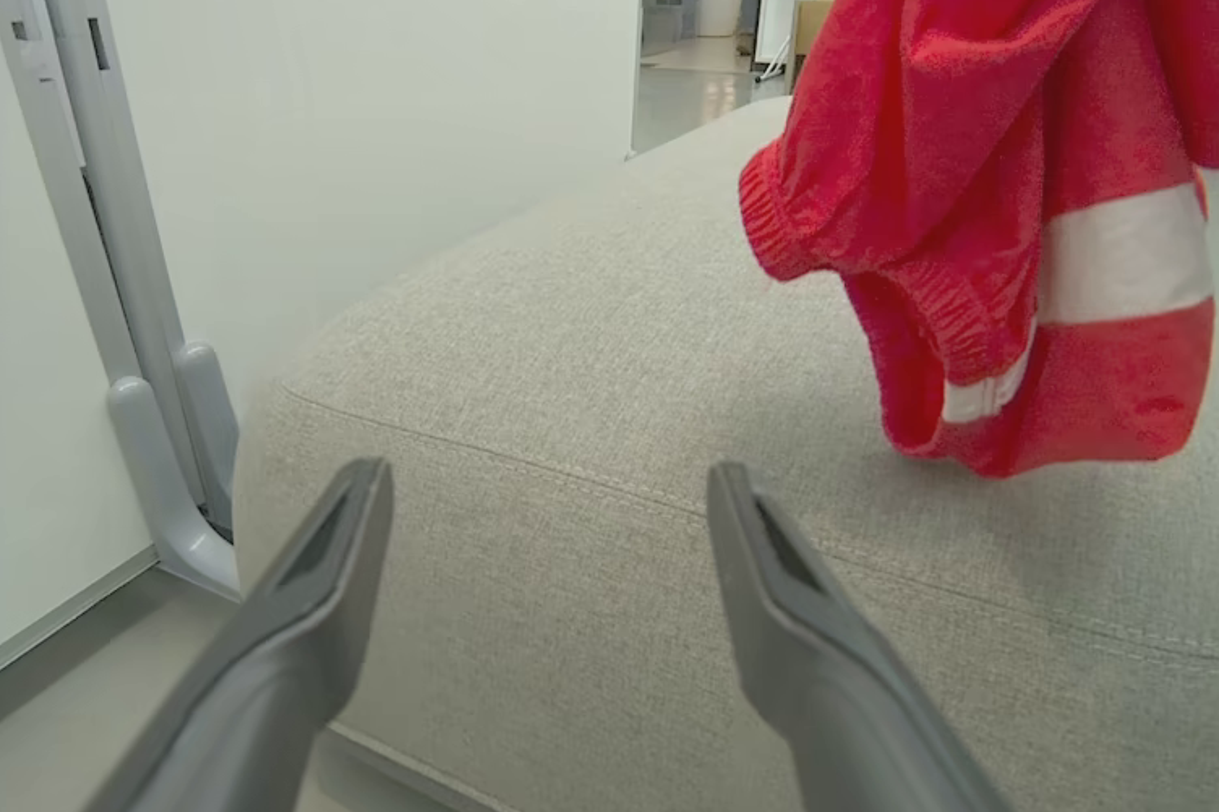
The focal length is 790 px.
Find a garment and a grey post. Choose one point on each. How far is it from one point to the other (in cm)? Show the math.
Garment: at (1012, 161), depth ≈ 23.2 cm
Grey post: at (136, 355), depth ≈ 66.7 cm
Offset across the image ≈ 47.4 cm
Depth offset = 66.7 - 23.2 = 43.5 cm
Total distance = √(offset across the image² + depth offset²) = √(47.4² + 43.5²) = 64.3 cm
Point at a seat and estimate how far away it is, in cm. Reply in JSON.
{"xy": [623, 566], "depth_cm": 34.4}
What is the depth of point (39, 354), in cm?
58.2
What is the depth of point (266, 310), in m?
0.77
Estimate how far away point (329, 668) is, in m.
0.08
